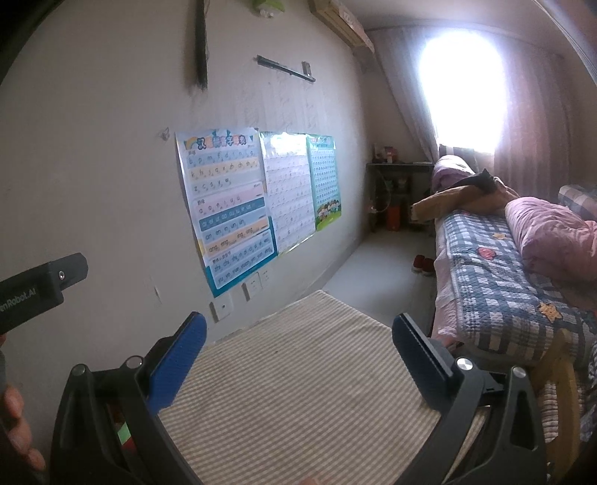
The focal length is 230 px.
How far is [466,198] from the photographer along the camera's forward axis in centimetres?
112.7

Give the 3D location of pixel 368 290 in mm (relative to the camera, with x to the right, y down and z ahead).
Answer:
(447, 243, 1424)

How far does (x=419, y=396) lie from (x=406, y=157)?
2569 mm

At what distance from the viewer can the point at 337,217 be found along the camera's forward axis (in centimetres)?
164.9

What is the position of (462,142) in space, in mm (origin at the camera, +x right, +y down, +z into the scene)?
(1831, -1227, 1857)

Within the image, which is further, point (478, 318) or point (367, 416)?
point (478, 318)

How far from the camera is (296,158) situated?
1146 mm

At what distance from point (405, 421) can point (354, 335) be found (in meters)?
0.235

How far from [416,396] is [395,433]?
8.1 centimetres

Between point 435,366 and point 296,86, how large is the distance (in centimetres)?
139.6

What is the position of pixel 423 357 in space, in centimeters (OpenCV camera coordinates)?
(4.9, 4.2, 7.4)

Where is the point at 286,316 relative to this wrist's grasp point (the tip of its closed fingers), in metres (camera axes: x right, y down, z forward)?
(-0.032, 0.126, 0.444)

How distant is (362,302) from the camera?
4.346 feet

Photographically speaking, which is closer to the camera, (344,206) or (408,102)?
(344,206)

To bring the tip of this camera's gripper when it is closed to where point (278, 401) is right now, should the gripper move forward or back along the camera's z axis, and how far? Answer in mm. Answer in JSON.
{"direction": "forward", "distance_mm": 211}

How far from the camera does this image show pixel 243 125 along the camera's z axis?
807mm

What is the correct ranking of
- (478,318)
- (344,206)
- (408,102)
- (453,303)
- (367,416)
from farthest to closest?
1. (408,102)
2. (344,206)
3. (453,303)
4. (478,318)
5. (367,416)

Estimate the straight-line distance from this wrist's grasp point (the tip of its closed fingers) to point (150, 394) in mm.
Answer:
91

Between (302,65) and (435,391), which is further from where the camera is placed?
(302,65)

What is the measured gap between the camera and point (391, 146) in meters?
2.288

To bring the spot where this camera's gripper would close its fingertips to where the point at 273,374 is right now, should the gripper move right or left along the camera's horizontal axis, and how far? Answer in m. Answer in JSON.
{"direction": "left", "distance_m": 0.050}

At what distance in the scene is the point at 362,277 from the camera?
1592 mm

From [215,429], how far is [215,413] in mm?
36

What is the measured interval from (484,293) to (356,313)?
0.344 metres

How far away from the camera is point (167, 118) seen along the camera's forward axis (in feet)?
1.758

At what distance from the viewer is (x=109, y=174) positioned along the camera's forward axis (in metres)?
0.426

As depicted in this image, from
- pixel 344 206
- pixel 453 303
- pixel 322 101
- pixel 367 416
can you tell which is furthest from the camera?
pixel 344 206
